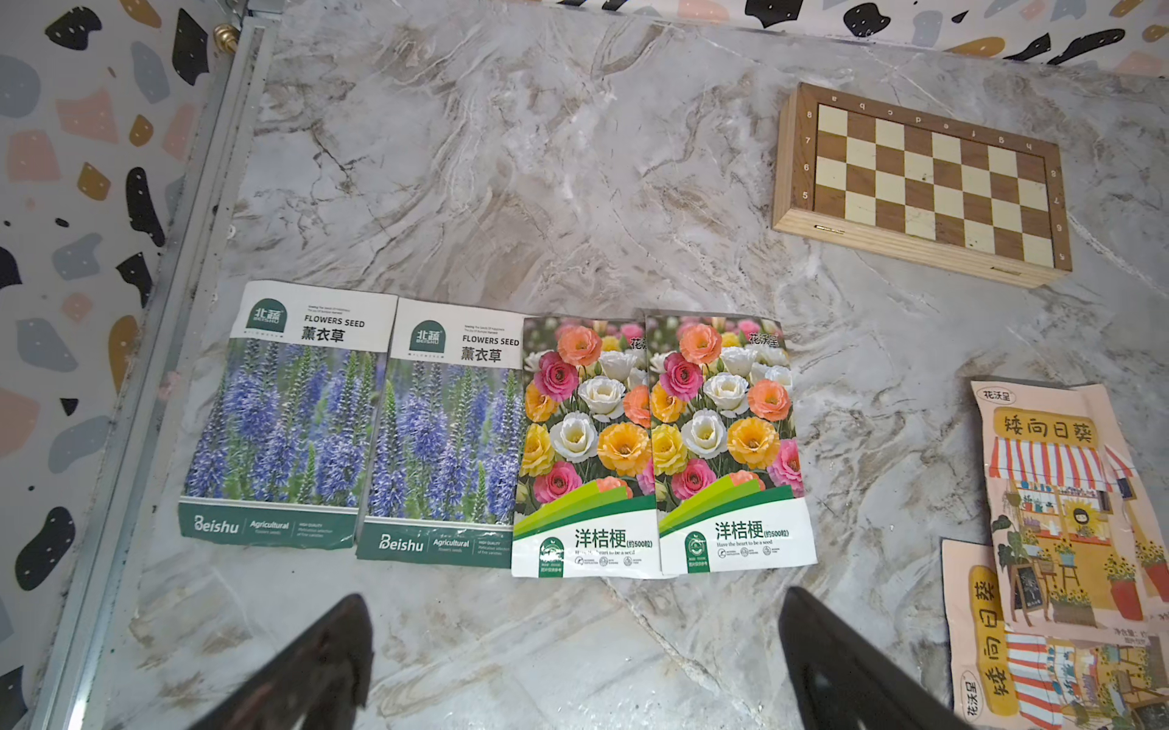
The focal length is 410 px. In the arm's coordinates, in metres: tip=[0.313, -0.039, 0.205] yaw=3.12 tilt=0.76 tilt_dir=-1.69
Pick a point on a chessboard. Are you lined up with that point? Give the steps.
Chessboard: at (895, 180)
Going straight down, the gripper lands at: (551, 545)
Error right in the picture: about 0.280 m
Error up in the picture: about 0.267 m
Picture right, in the arm's axes = (cos(yaw), sin(yaw)) = (cos(3.12), sin(3.12)) = (-1.000, 0.022)
Picture up, in the arm's axes = (-sin(yaw), cos(yaw)) = (-0.022, -1.000)
Move = error right * picture right + error up * picture up = 0.280 * (-1.000, 0.022) + 0.267 * (-0.022, -1.000) = (-0.286, -0.261) m
New position = tip + move = (0.313, -0.039) + (-0.286, -0.261) = (0.027, -0.300) m
Distance to move = sqrt((-0.286)^2 + (-0.261)^2) = 0.387 m
Lined up (within 0.02 m)? 0.387 >= 0.02, so no
